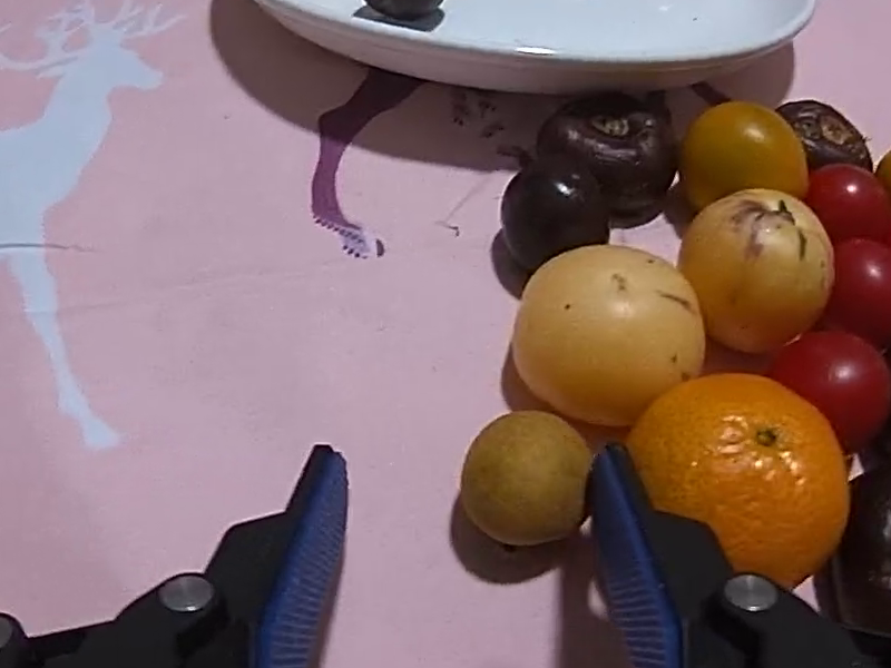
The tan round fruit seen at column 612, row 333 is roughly 0.041 metres across.
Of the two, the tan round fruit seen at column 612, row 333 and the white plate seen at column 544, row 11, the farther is the white plate.
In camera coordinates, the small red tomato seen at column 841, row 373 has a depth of 0.135 metres.
